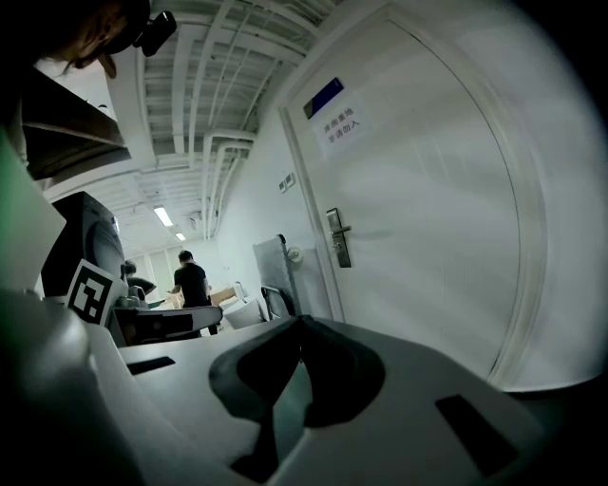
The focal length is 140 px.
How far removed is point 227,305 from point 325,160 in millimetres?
3058

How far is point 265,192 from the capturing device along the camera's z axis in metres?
1.31

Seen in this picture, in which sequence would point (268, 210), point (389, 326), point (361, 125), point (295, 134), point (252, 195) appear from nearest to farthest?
point (361, 125) < point (389, 326) < point (295, 134) < point (268, 210) < point (252, 195)

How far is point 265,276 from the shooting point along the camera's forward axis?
50.38 inches

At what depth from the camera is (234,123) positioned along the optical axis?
115.4 centimetres

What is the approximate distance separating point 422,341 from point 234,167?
2.31 m

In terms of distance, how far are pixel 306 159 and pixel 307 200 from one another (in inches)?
10.01

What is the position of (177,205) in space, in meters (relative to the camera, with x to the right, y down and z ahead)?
(-2.574, -0.799, 2.301)

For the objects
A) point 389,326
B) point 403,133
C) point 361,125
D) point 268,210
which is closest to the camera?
point 403,133

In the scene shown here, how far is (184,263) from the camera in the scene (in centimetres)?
179.3

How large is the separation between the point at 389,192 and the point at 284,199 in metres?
0.78

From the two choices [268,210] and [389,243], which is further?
[268,210]

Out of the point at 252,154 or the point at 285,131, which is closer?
the point at 285,131

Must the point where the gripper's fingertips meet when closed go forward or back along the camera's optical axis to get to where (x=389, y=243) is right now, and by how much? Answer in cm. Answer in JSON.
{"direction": "forward", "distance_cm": 46.3}

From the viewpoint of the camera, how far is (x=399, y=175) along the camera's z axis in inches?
18.57

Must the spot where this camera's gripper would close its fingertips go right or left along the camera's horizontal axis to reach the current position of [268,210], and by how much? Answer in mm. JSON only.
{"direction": "left", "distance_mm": 338}

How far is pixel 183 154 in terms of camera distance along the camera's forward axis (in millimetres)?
1146

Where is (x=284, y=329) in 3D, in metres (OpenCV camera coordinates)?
(-0.013, 0.058, 0.089)

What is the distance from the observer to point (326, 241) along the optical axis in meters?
0.84

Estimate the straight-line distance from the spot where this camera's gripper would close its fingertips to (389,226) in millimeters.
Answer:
593

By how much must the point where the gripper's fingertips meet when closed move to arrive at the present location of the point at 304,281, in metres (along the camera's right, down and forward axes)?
(0.009, 0.247, 1.043)

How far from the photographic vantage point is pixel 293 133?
82.7 centimetres

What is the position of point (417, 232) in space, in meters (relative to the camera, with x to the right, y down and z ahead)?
(0.439, -0.049, 0.472)

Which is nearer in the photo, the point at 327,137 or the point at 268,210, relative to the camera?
the point at 327,137

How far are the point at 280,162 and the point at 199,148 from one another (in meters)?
1.10

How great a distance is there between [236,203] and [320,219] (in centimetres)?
179.6

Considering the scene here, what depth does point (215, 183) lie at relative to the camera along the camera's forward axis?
1.81 metres
